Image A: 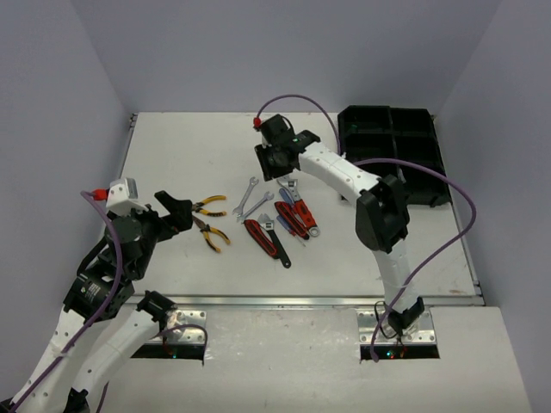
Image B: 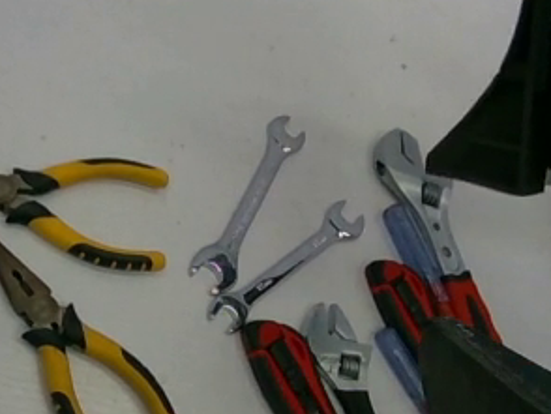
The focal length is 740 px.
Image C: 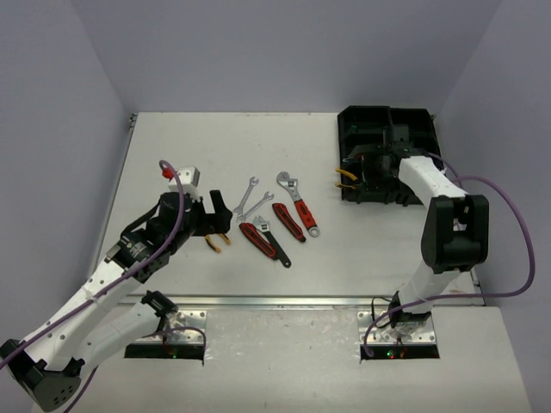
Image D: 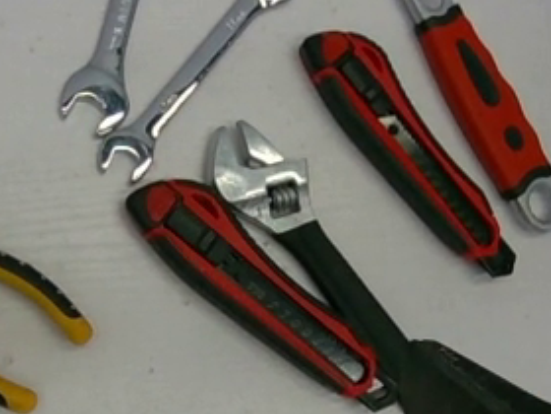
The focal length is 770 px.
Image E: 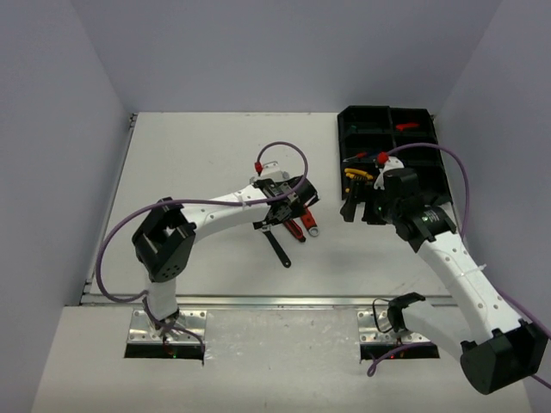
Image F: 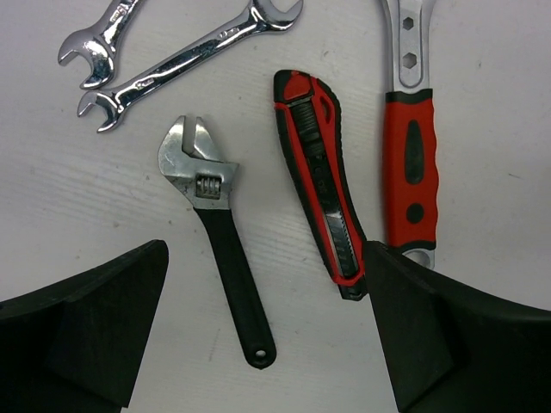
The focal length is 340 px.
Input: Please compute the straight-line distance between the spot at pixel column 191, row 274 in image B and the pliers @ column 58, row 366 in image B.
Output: 10.7 cm.
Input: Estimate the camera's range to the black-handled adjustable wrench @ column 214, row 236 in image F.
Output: 22.4 cm.
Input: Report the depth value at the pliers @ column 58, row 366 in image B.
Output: 38.8 cm.
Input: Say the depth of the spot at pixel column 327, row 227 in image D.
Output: 39.4 cm.
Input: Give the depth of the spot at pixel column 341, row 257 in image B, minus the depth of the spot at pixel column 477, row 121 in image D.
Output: 9.9 cm.
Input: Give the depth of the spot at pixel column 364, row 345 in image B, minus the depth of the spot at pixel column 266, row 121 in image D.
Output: 9.9 cm.
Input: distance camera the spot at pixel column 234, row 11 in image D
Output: 39.5 cm.
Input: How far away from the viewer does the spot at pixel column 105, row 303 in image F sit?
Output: 9.7 cm.
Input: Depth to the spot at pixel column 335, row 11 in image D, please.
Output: 42.1 cm.
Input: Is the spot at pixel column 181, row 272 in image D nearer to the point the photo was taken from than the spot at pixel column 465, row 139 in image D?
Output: Yes.
